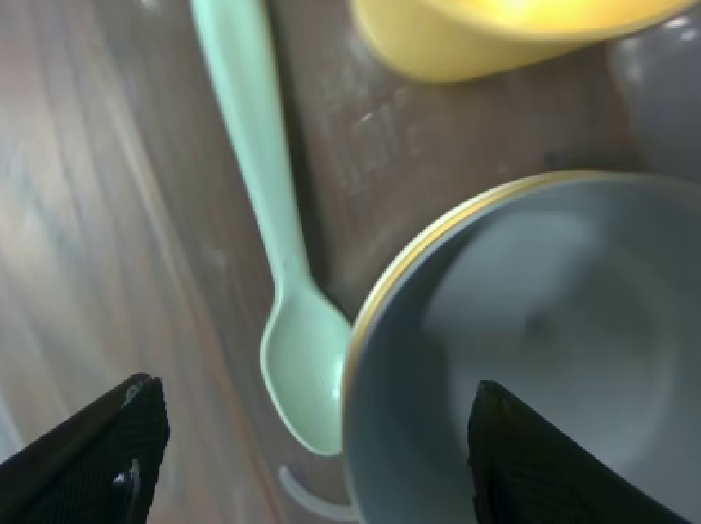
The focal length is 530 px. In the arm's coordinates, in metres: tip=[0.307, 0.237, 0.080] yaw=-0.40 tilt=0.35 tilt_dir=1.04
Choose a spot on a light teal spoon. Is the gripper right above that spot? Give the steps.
Light teal spoon: at (306, 328)
Going straight down, the gripper lands at: (300, 308)
Offset right in the picture ≈ 0.002 m
Offset up in the picture ≈ -0.007 m
Picture right, in the arm's axes = (cos(yaw), sin(yaw)) = (cos(-0.40), sin(-0.40)) = (0.921, -0.389)
Picture up, in the arm's axes = (-sin(yaw), cos(yaw)) = (0.389, 0.921)
Move = offset right × picture right + offset up × picture up = 0.002 × (0.921, -0.389) + (-0.007) × (0.389, 0.921) = (-0.001, -0.007) m
Goal = tip + move = (0.307, 0.237) + (-0.001, -0.007) = (0.306, 0.230) m
Distance to move = √((-0.001)² + (-0.007)²) = 0.007 m
Lined up (within 0.02 m)? 0.007 < 0.02, so yes
